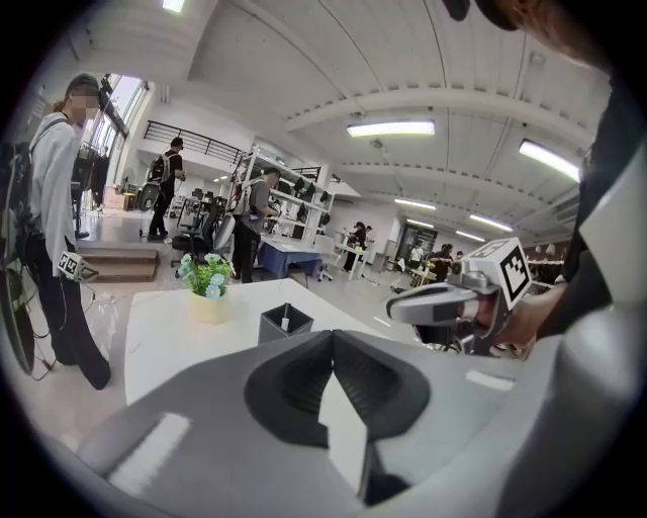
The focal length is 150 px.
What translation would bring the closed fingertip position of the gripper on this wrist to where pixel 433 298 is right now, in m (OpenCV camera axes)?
(0.119, -0.004, 0.044)

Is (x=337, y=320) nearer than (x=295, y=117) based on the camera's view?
Yes

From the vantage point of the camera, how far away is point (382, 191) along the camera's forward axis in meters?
4.97

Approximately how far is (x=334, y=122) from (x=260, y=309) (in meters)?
3.07

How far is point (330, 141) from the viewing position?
2.81 m

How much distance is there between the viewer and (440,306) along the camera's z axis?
0.469 ft

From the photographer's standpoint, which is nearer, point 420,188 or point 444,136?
point 444,136

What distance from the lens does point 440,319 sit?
142 millimetres

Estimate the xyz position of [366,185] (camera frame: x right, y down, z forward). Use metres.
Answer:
(1.425, -2.488, 4.894)

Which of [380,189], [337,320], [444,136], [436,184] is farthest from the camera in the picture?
[380,189]

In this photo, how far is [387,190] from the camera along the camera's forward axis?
4753 mm

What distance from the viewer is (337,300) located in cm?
246.9

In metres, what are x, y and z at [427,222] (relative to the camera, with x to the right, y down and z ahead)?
(3.971, -1.379, 5.223)

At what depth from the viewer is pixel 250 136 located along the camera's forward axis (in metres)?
6.04

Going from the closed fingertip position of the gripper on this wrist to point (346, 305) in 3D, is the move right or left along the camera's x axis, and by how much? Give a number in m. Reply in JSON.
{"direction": "right", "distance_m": 0.335}

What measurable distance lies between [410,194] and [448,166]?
2229 mm

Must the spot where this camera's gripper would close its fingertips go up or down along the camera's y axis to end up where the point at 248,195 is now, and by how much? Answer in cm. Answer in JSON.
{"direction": "up", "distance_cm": 76.9}

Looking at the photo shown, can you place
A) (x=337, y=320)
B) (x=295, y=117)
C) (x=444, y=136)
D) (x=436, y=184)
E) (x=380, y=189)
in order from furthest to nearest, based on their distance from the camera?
(x=380, y=189), (x=436, y=184), (x=295, y=117), (x=444, y=136), (x=337, y=320)

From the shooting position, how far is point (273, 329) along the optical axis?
28.7 cm

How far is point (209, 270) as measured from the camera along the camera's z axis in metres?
0.35

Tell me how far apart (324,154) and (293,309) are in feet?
13.31

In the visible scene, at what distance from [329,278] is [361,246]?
1.36 m

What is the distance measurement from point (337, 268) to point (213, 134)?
25.947 ft

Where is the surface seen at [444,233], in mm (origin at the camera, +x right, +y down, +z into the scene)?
(4657, -947, 5042)

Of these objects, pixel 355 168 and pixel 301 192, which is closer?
pixel 301 192

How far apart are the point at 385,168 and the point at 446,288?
12.893 ft

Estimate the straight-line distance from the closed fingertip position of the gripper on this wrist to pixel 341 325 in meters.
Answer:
0.48
